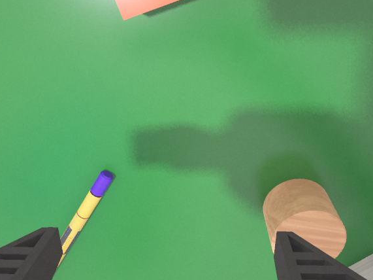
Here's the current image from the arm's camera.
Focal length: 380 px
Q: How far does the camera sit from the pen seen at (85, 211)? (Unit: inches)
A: ~8.9in
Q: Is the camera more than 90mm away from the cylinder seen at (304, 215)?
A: yes
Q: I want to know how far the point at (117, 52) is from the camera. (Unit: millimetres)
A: ~193mm
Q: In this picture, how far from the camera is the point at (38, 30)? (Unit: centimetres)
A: ~19.0cm
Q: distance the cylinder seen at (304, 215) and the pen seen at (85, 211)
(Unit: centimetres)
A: ~12.5cm
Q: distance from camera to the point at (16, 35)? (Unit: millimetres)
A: ~191mm
